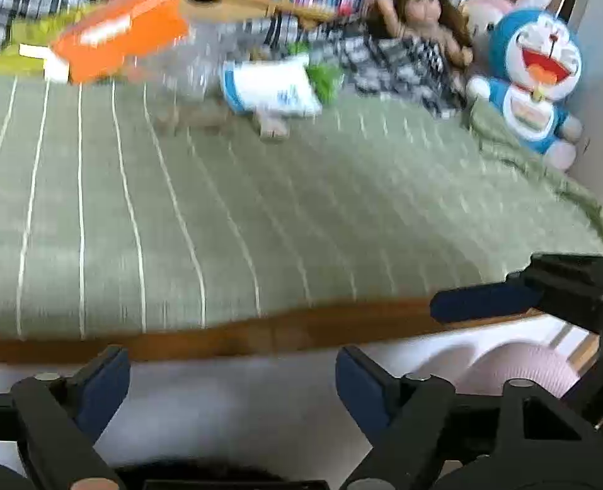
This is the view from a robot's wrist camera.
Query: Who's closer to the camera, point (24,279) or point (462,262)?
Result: point (24,279)
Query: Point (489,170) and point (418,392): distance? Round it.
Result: 51 centimeters
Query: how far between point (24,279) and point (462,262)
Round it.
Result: 29 centimeters
